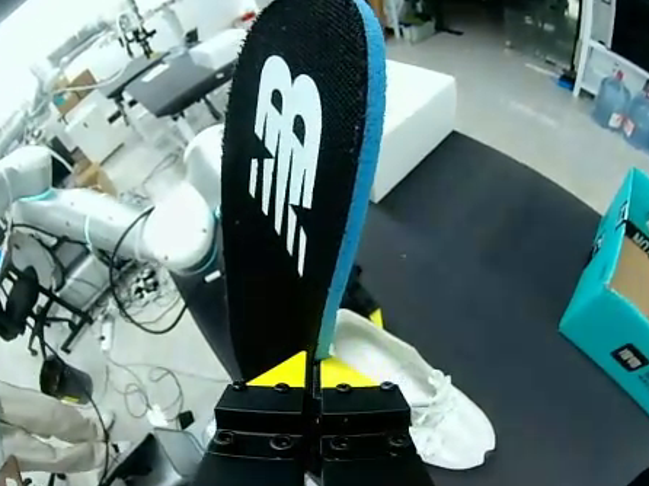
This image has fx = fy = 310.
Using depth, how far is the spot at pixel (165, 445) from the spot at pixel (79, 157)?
3.96 m.
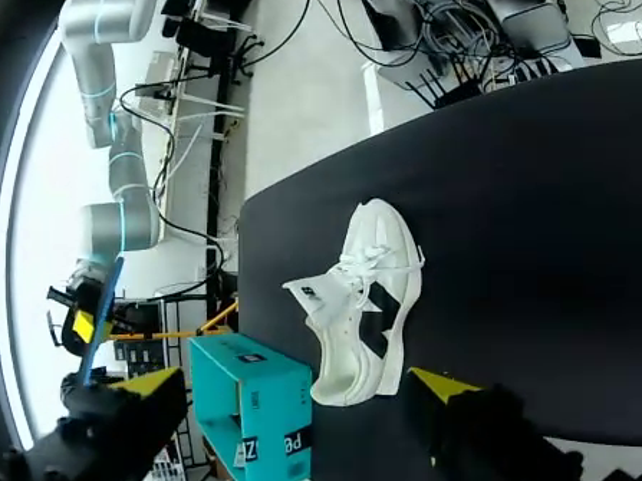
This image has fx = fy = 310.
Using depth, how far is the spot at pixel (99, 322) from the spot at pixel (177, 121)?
3.11 m.
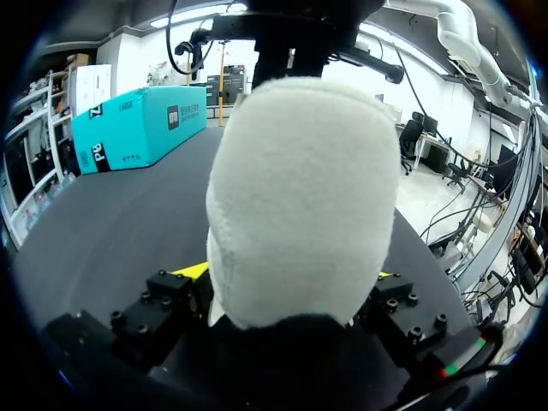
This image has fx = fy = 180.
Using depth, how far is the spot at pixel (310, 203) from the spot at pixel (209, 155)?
0.34 m.
